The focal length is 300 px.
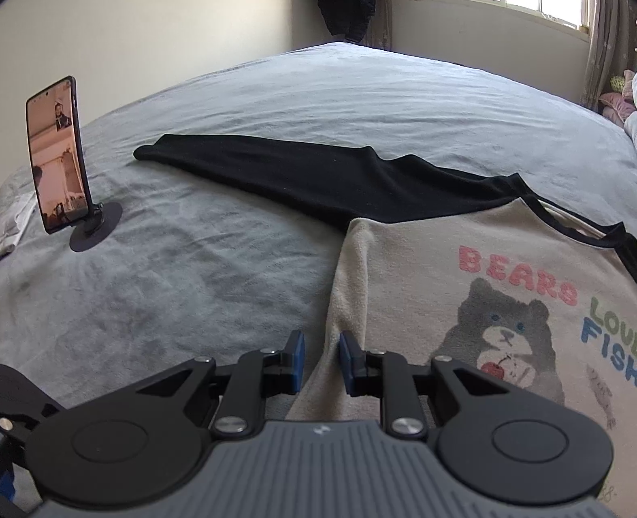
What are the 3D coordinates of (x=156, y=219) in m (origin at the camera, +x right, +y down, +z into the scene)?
(-0.167, -0.041, 0.278)

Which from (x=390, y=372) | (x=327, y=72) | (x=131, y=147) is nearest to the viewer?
(x=390, y=372)

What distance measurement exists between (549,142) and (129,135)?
33.92 inches

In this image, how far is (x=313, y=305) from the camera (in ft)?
0.63

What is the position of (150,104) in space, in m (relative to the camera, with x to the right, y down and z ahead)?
(-0.507, -0.471, 0.721)

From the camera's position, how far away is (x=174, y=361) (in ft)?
0.54

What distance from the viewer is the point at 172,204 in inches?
11.68

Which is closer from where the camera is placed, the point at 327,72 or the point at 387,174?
the point at 387,174

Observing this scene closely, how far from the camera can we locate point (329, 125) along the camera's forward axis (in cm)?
42.1

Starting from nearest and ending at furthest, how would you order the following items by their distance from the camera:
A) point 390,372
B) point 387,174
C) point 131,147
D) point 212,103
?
point 390,372, point 387,174, point 131,147, point 212,103

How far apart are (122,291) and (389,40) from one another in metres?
2.63

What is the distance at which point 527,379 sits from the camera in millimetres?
135

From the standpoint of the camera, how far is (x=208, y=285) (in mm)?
210

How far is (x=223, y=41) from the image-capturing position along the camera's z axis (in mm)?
1458

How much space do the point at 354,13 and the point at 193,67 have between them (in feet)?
3.94

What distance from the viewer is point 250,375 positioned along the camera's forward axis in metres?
0.08

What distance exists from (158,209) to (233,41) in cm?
185.3

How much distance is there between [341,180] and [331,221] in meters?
0.07

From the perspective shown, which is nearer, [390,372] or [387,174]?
[390,372]

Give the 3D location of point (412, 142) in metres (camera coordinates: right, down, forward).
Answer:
(0.126, -0.156, 0.369)

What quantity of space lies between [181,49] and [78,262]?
1.70 m

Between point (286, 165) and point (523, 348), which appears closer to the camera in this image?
point (523, 348)

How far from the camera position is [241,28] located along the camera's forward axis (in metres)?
1.48
